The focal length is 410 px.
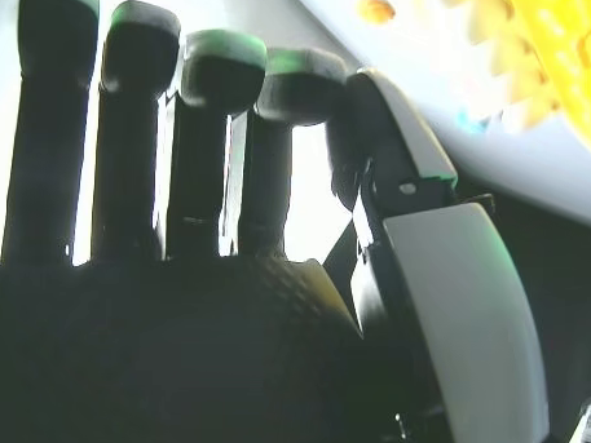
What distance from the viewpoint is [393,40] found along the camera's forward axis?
0.504 m

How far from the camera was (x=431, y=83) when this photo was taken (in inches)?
21.98

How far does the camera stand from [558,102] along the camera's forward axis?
0.379m

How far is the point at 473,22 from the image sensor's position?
0.296 meters

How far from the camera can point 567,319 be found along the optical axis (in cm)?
74.1

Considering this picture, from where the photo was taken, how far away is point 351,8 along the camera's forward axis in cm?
48.9
